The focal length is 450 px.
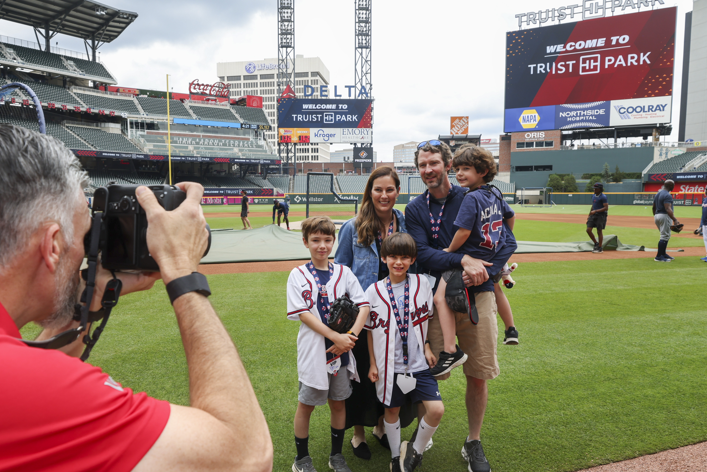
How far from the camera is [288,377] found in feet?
14.8

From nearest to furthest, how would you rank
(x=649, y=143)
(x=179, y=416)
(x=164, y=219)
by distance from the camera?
(x=179, y=416) → (x=164, y=219) → (x=649, y=143)

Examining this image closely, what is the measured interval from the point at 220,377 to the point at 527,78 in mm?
53701

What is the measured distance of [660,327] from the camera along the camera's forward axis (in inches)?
230

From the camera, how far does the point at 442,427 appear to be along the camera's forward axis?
369 cm

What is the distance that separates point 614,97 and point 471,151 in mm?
50660

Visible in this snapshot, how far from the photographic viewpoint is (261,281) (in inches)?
352

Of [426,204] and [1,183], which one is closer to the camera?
[1,183]

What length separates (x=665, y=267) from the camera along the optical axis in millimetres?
10073

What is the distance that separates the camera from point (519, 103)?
48666 millimetres

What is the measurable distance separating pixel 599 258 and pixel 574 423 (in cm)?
896

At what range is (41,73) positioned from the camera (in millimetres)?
41548

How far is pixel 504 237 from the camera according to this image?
3.78 meters

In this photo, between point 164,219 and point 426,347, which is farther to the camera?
point 426,347

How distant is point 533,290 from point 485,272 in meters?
5.51

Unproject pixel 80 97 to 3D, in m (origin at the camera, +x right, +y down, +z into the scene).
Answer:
(-26.01, -13.19, 43.54)

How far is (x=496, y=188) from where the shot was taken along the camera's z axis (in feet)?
12.1

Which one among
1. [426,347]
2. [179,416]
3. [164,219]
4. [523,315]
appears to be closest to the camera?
[179,416]

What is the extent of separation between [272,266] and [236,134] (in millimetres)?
49965

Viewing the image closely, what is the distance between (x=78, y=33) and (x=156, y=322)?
155 ft

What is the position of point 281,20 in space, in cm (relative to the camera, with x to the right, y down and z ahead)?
(-928, -2809, 5834)

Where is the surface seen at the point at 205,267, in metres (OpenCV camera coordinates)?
(-3.35, 0.71, 10.28)

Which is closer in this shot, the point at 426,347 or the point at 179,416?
the point at 179,416
